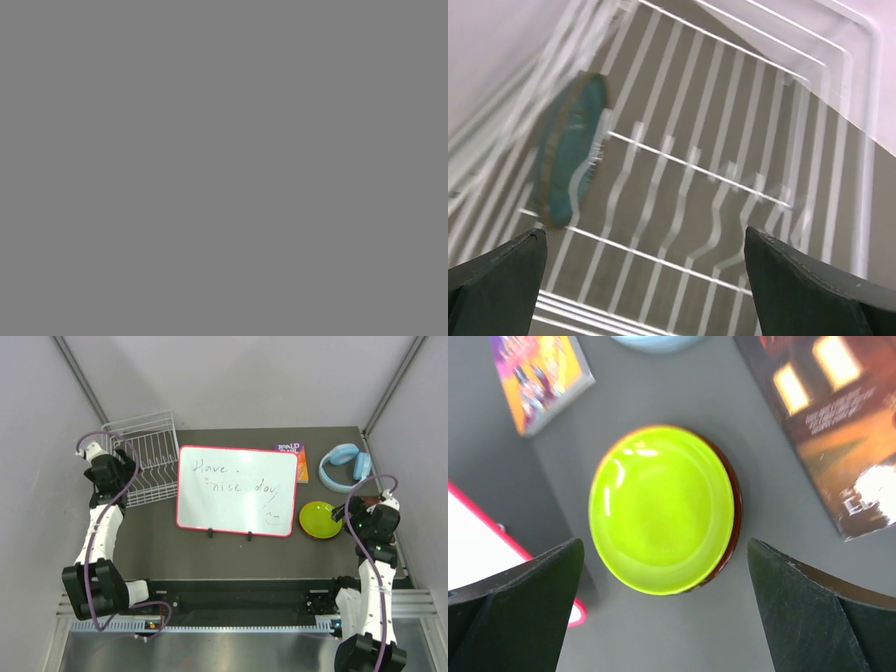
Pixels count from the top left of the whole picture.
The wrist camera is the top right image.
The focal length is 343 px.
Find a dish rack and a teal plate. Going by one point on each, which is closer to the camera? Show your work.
Dish rack: at (707, 169), depth: about 39.4 cm
Teal plate: at (569, 152), depth: about 26.7 cm
Compare the depths: 26.7 < 39.4
Closer: teal plate
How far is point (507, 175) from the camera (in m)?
0.333
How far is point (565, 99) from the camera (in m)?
0.242
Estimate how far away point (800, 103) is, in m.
0.465
